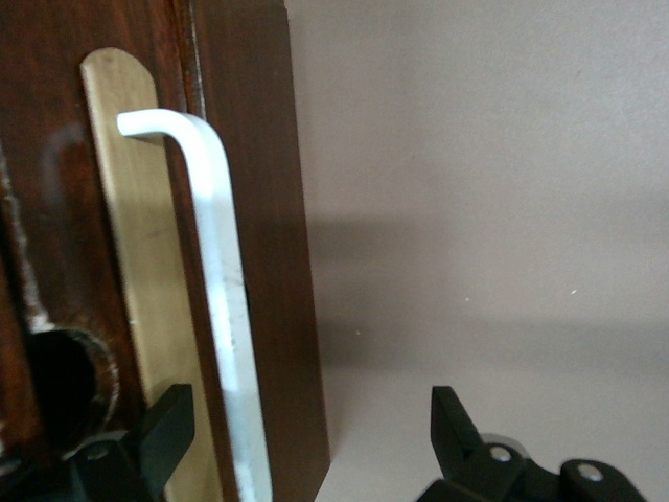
Q: in the gripper's frame, how should the end effector translate to align with the handle @ (218, 294), in inches? left by 1, up by 2
